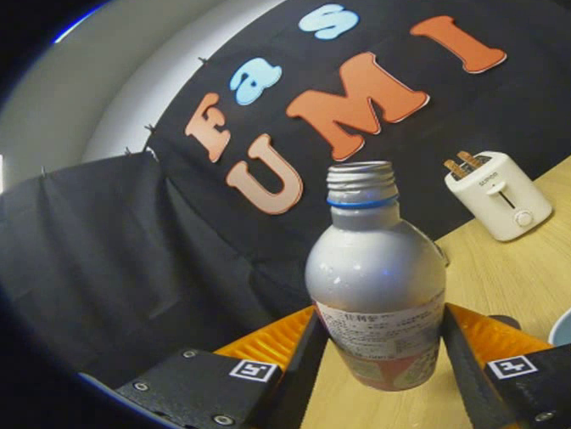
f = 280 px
Input: What is the depth value of the white toaster at <500, 194>?
(1) 33 cm
(2) 17 cm
Output: (1)
Input: What is the depth value of the silver metal bottle at <375, 280>?
(1) 9 cm
(2) 4 cm
(3) 15 cm
(4) 6 cm
Output: (1)
Input: What is the depth value of the point at <475, 356>?
(1) 3 cm
(2) 7 cm
(3) 4 cm
(4) 11 cm
Output: (2)
Input: What is the depth value of the point at <484, 168>?
(1) 77 cm
(2) 35 cm
Output: (2)
Input: What is the depth value of the point at <400, 337>?
(1) 23 cm
(2) 7 cm
(3) 10 cm
(4) 15 cm
Output: (3)
Input: What is the depth value of the point at <377, 307>?
(1) 6 cm
(2) 10 cm
(3) 16 cm
Output: (2)
Input: Is the point at <279, 329> less than 6.2 cm away from where the picture was taken?
(1) Yes
(2) No
Output: (2)
